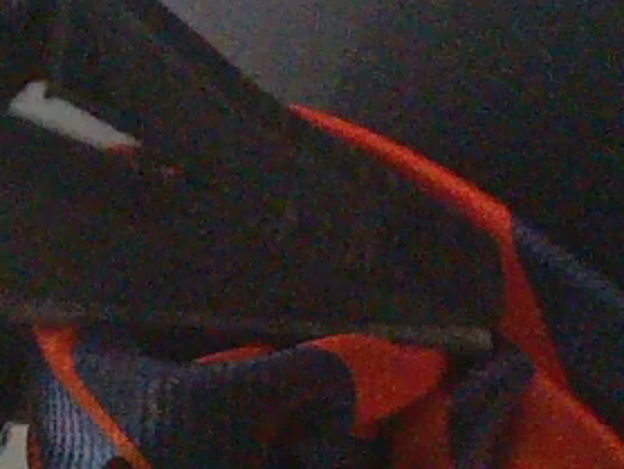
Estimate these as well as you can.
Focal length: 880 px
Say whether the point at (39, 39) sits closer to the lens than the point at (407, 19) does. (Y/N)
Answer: Y
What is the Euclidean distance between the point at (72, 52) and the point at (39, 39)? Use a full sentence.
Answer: A straight line from the point at (72, 52) to the point at (39, 39) would be 4 mm long.
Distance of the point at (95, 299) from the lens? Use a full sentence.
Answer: The range from the camera to the point at (95, 299) is 74 mm.
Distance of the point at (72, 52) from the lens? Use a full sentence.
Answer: Judging by eye, the point at (72, 52) is 98 mm from the camera.
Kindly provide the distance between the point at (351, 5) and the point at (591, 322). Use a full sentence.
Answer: The point at (351, 5) and the point at (591, 322) are 53 mm apart.
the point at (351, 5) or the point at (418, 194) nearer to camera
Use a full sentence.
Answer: When the point at (351, 5) and the point at (418, 194) are compared by distance to the camera, the closer is the point at (418, 194).
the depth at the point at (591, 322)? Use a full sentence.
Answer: The distance from the camera to the point at (591, 322) is 101 mm.
